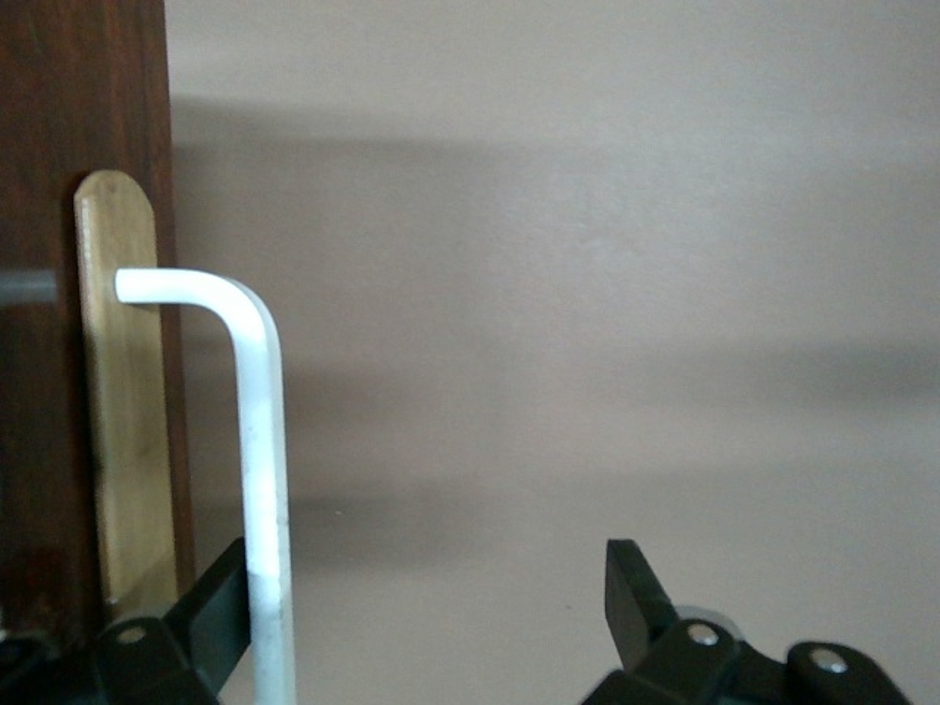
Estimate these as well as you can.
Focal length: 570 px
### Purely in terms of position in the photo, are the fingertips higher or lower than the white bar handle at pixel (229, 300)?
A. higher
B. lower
B.

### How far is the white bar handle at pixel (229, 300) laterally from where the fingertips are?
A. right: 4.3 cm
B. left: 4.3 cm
B.

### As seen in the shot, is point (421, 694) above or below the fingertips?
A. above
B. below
B.

